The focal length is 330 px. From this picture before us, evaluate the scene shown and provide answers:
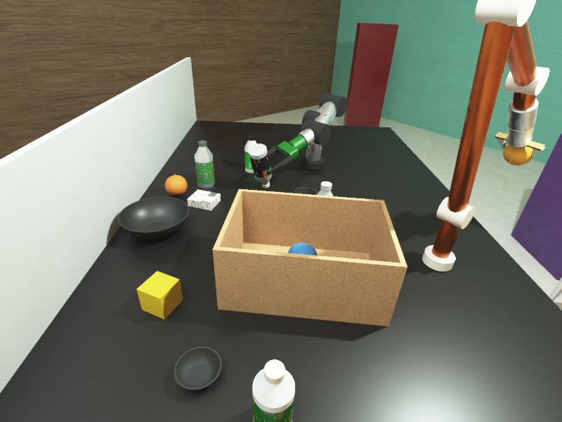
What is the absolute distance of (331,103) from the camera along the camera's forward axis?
1.352 m

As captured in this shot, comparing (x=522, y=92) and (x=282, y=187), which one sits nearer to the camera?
(x=522, y=92)

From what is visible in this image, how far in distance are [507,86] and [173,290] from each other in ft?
2.972

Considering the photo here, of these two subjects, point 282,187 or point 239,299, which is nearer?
point 239,299

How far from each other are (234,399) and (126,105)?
88.8 centimetres

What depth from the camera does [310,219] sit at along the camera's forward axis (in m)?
0.893

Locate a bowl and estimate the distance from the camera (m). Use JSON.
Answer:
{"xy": [197, 368], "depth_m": 0.617}

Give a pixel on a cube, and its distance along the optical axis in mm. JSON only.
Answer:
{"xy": [160, 295], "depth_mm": 690}

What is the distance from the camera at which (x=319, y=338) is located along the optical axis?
2.257ft

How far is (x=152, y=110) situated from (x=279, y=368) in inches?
42.60

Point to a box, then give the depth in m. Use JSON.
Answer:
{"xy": [204, 200], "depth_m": 1.100}

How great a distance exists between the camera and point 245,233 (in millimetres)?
936

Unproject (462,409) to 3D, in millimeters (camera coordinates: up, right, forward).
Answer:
(-346, 316, 575)

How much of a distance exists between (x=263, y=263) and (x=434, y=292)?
0.453 metres

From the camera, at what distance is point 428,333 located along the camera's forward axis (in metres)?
0.711

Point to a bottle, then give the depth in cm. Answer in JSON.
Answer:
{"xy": [273, 394], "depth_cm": 47.3}

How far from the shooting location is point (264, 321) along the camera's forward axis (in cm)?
71.9

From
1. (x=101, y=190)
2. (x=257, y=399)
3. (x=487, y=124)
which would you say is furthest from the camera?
(x=101, y=190)

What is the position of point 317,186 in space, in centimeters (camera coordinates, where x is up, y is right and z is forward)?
(9.4, 14.3, 127.7)

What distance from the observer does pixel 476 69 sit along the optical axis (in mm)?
602

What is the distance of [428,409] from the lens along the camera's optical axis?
57.3cm
